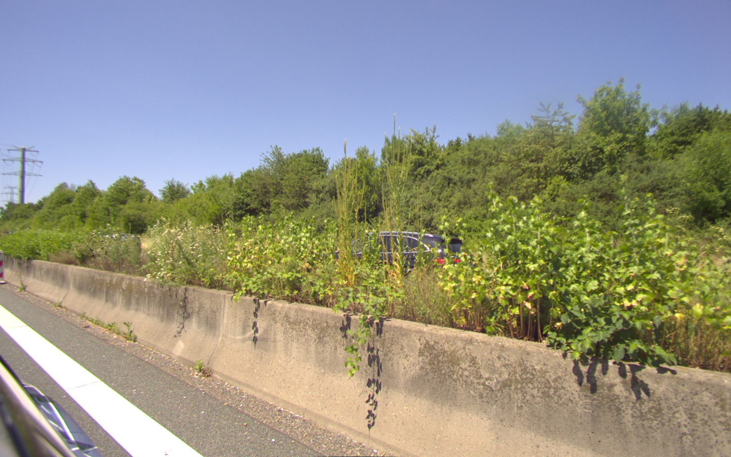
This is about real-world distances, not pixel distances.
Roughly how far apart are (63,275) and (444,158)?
30758mm

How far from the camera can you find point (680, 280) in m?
1.90

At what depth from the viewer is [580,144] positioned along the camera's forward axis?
24687 mm

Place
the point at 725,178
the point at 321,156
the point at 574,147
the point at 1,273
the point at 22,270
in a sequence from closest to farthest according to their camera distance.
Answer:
1. the point at 22,270
2. the point at 1,273
3. the point at 725,178
4. the point at 574,147
5. the point at 321,156

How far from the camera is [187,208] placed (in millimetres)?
58073

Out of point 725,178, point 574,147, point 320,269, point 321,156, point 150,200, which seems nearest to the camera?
point 320,269

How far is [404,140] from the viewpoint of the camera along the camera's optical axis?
3.59 metres

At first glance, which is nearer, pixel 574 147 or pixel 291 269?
pixel 291 269

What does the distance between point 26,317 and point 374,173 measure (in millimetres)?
27891

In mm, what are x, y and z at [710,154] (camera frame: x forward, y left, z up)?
(18813, -17346, 3485)

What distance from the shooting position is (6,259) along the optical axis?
1291cm

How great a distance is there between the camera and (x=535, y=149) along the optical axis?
2538 cm

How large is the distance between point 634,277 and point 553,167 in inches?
1033

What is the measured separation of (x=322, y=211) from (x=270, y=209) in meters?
11.5

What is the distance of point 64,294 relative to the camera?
25.6ft

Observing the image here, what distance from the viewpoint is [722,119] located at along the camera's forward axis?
26.1m

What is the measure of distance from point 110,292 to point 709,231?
24.5 meters

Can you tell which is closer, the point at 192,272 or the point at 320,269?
the point at 320,269

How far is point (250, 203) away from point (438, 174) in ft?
79.9

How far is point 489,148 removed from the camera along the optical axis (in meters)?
30.8

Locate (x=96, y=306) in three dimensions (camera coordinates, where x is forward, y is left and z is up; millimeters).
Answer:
(6648, 4610, -1354)

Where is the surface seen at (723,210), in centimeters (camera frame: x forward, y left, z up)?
(1844, -1764, 81)

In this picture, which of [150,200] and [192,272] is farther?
[150,200]
